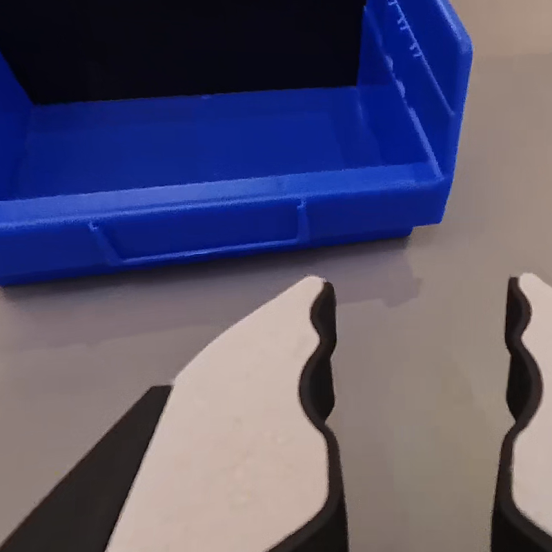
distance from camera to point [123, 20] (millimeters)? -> Around 329 millimeters
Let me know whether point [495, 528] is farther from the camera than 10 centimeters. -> No
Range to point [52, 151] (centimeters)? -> Around 33.9 centimeters
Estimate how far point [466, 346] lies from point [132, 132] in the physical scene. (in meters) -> Around 0.221 meters
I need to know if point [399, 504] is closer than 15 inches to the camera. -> Yes
